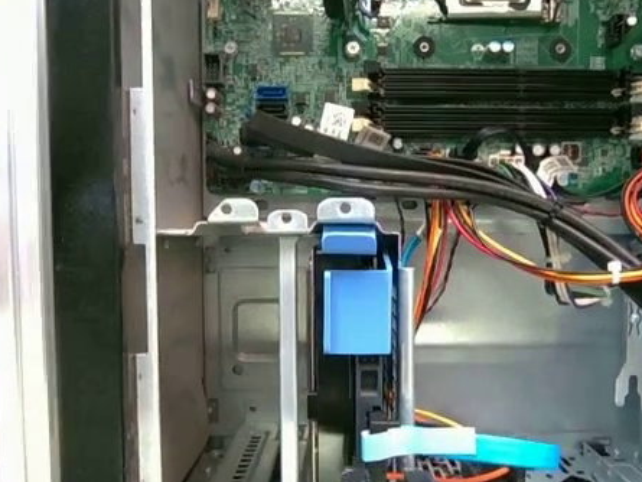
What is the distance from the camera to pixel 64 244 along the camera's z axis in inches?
6.39

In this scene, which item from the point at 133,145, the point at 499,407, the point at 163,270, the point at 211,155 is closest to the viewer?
the point at 133,145

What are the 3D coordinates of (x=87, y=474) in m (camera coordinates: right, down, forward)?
(-0.067, 0.067, 0.163)

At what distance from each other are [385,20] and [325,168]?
0.371 feet

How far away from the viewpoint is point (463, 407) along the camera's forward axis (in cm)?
33.4

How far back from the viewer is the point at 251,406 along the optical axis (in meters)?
0.335

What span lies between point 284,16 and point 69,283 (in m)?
0.212

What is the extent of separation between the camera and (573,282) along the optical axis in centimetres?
23.4

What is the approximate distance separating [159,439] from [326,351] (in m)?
0.056

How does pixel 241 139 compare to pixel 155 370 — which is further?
pixel 241 139

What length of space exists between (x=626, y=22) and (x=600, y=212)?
0.103 m

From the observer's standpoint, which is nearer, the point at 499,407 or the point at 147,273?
the point at 147,273

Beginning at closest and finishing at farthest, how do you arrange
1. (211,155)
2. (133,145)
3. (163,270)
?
(133,145), (163,270), (211,155)

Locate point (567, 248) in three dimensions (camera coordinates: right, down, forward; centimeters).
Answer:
(12.0, 0.4, 27.0)

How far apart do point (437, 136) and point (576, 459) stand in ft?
0.660

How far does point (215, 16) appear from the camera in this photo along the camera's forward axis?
1.040 feet

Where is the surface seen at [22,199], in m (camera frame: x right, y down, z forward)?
(-0.174, -0.024, 0.343)

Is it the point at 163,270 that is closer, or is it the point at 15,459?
the point at 163,270

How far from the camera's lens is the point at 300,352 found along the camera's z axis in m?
0.185

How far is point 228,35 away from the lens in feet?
1.047

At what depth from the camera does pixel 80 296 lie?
16.2cm

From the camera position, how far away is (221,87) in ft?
1.040

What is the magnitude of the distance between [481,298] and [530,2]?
0.167 m
